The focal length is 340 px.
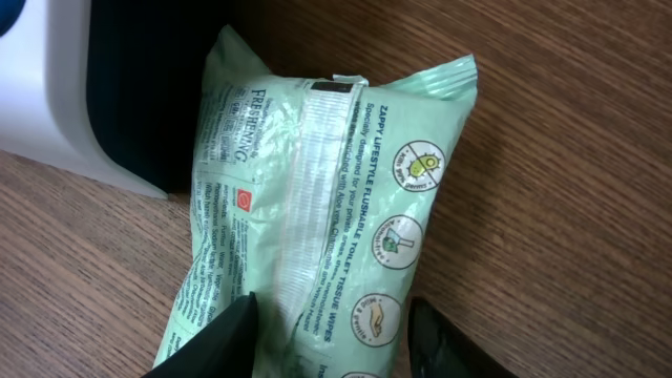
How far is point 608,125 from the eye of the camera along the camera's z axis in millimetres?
116

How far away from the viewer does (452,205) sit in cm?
11.7

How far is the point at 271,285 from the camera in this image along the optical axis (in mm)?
89

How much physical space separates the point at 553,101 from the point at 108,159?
5.44 inches

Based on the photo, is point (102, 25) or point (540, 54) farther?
point (540, 54)

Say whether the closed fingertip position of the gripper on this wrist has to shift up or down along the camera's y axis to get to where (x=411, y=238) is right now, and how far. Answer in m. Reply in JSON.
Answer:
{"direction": "up", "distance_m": 0.023}

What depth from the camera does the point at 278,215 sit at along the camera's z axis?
0.088 metres

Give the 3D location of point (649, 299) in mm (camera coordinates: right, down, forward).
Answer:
(102, 36, 109)

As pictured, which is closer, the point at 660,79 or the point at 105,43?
the point at 105,43

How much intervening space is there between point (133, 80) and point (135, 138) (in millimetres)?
15

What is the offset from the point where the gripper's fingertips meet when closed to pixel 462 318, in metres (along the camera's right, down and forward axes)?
(0.044, 0.009, 0.018)

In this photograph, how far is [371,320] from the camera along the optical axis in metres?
0.083

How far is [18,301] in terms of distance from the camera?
12.6 centimetres

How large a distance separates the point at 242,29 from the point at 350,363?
12.1 cm

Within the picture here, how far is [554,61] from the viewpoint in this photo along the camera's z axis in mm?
120

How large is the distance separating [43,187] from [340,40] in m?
0.127

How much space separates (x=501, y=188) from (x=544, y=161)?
0.69 inches

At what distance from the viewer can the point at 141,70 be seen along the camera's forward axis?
8.2cm

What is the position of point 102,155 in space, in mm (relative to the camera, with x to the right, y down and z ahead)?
(-54, -8, 79)

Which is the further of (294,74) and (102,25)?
(294,74)

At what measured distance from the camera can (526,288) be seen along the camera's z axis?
11.3 centimetres

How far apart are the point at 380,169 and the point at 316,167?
1.6cm

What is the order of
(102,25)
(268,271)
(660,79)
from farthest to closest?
(660,79), (268,271), (102,25)

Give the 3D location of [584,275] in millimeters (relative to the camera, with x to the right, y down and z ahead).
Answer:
(83, 29, 111)

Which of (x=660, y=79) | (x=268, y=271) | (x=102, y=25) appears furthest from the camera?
(x=660, y=79)

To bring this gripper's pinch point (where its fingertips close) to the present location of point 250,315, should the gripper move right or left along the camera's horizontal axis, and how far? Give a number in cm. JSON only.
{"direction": "left", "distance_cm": 2.1}

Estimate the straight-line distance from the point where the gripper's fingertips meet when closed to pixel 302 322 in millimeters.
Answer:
11
